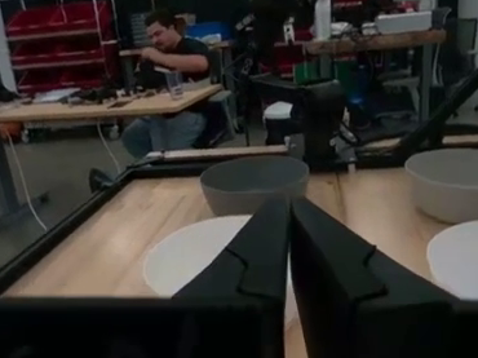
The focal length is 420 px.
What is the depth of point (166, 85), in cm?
269.7
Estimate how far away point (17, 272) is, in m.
0.499
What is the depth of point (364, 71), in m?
2.790
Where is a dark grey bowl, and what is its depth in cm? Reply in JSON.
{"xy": [248, 180], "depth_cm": 66.5}
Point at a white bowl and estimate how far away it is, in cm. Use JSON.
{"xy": [461, 195], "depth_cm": 49.9}
